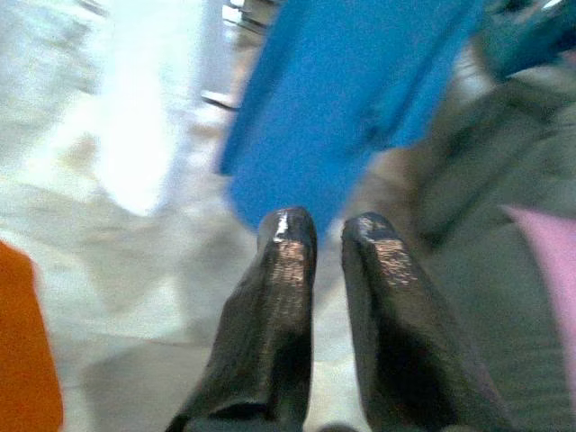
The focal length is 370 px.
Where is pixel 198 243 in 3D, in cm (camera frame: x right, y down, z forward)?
(-20.9, 7.4, 85.2)

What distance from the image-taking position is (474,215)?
2.543ft

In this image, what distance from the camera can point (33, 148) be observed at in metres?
0.871

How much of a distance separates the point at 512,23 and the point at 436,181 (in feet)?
1.402

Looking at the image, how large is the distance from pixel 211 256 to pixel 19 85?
2.390 feet

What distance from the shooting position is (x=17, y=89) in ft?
3.193

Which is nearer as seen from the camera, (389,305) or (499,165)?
(389,305)

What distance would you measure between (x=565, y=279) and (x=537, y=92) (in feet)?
1.488

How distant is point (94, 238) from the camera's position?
30.98 inches

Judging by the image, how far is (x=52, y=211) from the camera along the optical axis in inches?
31.26

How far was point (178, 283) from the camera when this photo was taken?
781 mm

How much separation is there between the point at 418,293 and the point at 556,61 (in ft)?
3.430

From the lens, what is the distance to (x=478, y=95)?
0.876 m

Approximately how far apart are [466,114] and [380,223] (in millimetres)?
946

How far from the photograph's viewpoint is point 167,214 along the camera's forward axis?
87.5 cm

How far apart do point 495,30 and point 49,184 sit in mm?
1168

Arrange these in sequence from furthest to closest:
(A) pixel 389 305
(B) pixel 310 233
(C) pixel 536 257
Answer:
(C) pixel 536 257 → (B) pixel 310 233 → (A) pixel 389 305

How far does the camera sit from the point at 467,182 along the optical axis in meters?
0.849

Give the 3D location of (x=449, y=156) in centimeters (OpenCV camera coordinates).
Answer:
(41.7, -14.4, 93.9)

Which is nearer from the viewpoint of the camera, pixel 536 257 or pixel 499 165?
pixel 536 257

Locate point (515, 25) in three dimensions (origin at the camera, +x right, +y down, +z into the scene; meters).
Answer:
(0.562, -0.460, 0.898)

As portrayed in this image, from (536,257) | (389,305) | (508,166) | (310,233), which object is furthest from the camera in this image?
(508,166)

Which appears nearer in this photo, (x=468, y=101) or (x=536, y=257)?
(x=536, y=257)
